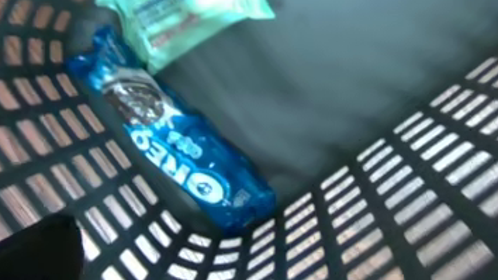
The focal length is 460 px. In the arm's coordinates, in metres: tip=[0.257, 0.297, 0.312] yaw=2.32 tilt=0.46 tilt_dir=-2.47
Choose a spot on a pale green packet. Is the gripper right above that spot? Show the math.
Pale green packet: at (180, 2)
Spot straight below the gripper: (299, 118)
Offset right in the picture ~ -0.092 m
Offset up in the picture ~ 0.090 m
Picture right, in the arm's axes = (cos(yaw), sin(yaw)) = (cos(2.32), sin(2.32)) = (-0.681, 0.732)
Picture up, in the arm's axes = (-sin(yaw), cos(yaw)) = (-0.732, -0.681)
Move = offset right * picture right + offset up * picture up = -0.092 * (-0.681, 0.732) + 0.090 * (-0.732, -0.681) = (-0.003, -0.129) m
Goal = tip + move = (0.257, 0.297) + (-0.003, -0.129) = (0.254, 0.168) m
Length of the move = sqrt((-0.003)**2 + (-0.129)**2) = 0.129 m
Lined up (within 0.02 m)? 0.129 >= 0.02, so no
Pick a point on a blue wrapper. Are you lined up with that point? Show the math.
Blue wrapper: at (175, 135)
Spot straight below the gripper: (299, 118)
Offset right in the picture ~ -0.097 m
Offset up in the picture ~ -0.012 m
Picture right, in the arm's axes = (cos(yaw), sin(yaw)) = (cos(2.32), sin(2.32)) = (-0.681, 0.732)
Picture up, in the arm's axes = (-sin(yaw), cos(yaw)) = (-0.732, -0.681)
Move = offset right * picture right + offset up * picture up = -0.097 * (-0.681, 0.732) + (-0.012) * (-0.732, -0.681) = (0.075, -0.063) m
Goal = tip + move = (0.257, 0.297) + (0.075, -0.063) = (0.332, 0.234) m
Length of the move = sqrt(0.075**2 + (-0.063)**2) = 0.098 m
Lined up (within 0.02 m)? 0.098 >= 0.02, so no
